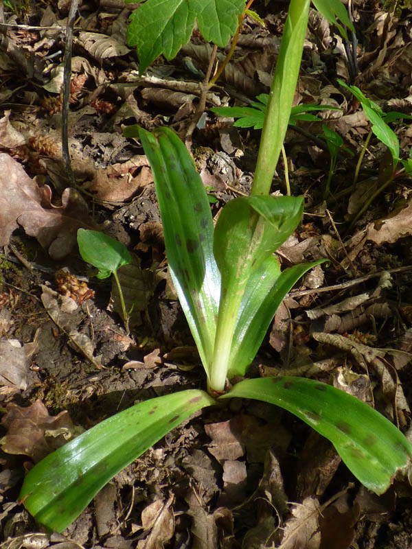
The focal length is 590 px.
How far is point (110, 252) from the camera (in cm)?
28.9
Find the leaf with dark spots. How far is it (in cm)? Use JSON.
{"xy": [101, 456], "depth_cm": 23.7}
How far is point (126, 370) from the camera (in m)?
0.29
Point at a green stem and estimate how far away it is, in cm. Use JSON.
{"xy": [224, 338], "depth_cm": 26.3}
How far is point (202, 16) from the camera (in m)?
0.24
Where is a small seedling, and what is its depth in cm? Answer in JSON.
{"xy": [106, 259], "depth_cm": 28.7}
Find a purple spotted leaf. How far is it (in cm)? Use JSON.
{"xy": [186, 234], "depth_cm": 28.2}
